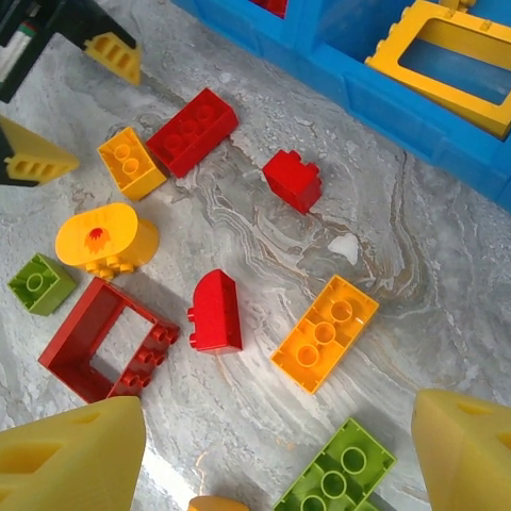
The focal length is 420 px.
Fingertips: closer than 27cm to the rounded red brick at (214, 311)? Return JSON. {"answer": true}
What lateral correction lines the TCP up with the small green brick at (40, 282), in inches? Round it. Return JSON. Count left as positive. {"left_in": 7}
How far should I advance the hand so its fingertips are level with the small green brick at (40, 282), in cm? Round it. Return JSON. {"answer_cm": 19}
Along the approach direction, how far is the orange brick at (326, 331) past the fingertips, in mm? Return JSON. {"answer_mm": 128}
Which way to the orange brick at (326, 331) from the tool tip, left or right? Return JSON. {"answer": "right"}
